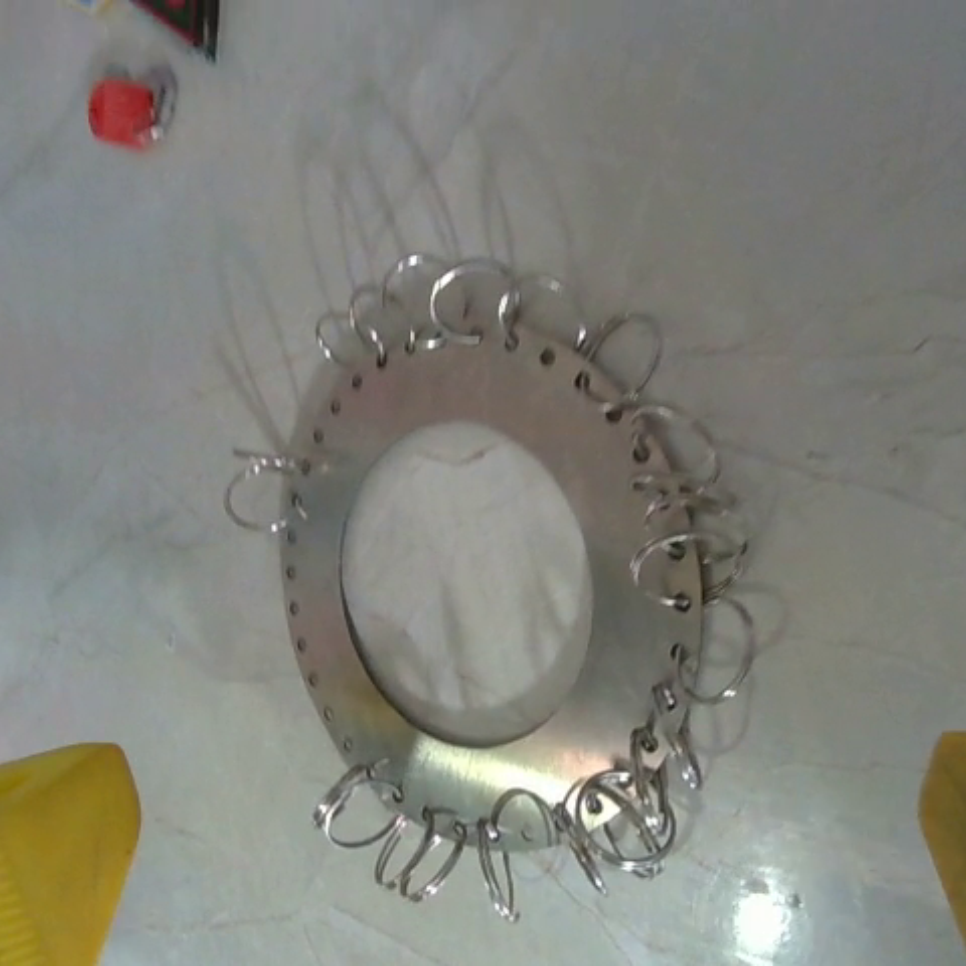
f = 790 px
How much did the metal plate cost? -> Can't tell from the photo.
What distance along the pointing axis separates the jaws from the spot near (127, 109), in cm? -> roughly 25.5 cm
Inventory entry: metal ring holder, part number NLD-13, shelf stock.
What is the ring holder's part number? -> NLD-13
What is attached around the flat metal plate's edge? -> Thin metal rings are attached through holes around the plate's edge.
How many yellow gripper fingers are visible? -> There are two yellow gripper fingers visible.
